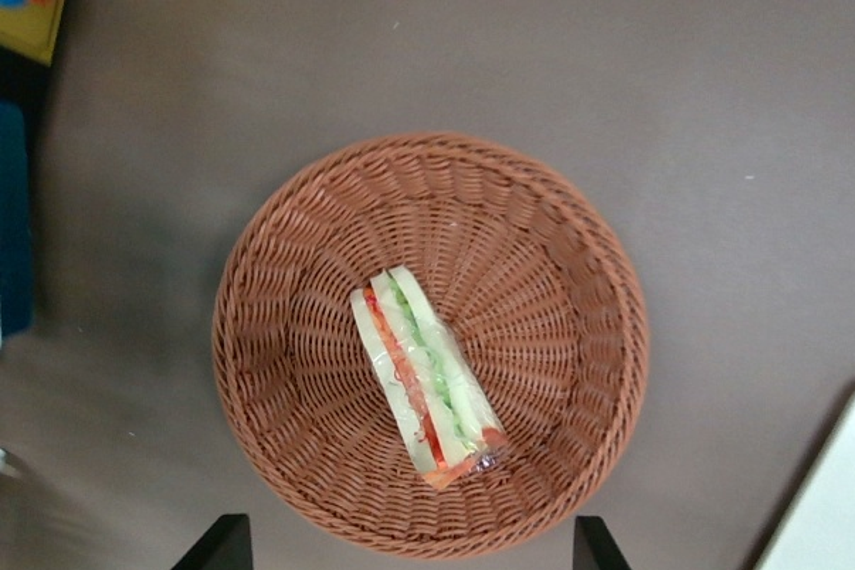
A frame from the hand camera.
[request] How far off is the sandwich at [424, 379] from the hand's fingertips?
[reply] 6.7 in.
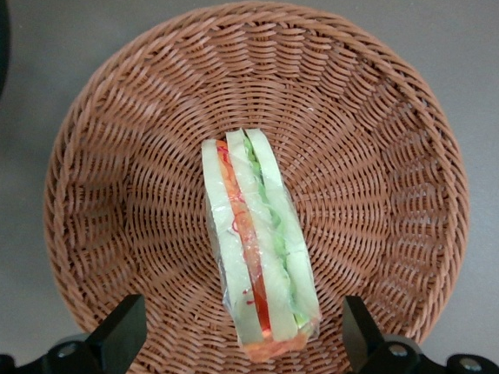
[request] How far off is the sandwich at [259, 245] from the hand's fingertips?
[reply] 1.4 in.
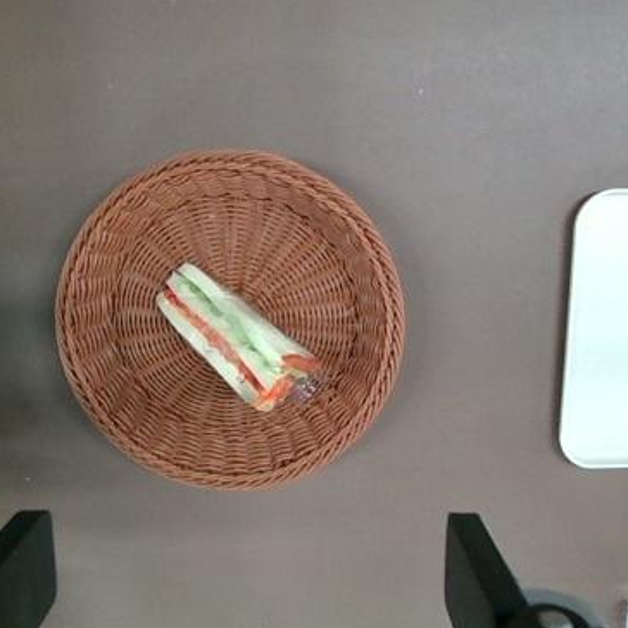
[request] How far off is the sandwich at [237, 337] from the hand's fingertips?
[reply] 14.3 in.
